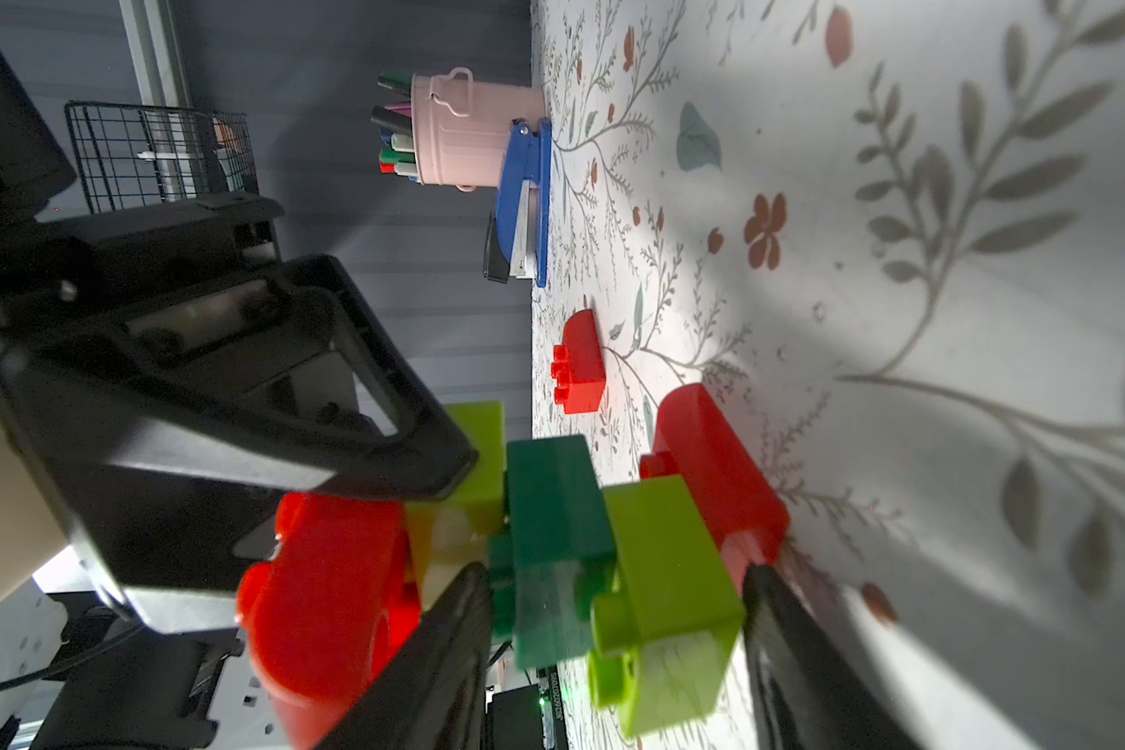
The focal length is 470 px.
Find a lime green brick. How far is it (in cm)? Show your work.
Position in the image: (666, 623)
Edge pixels: (593, 603), (743, 611)
Span in the image = sqrt((743 - 593)**2 + (611 - 603)**2) = 150 px
Physical span ~ 2.6 cm
Depth = focal length * physical span / span in the image = 470 * 2.6 / 150 = 8.1 cm
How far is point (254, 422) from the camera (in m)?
0.096
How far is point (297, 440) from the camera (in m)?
0.095
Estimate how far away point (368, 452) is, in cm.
9.7
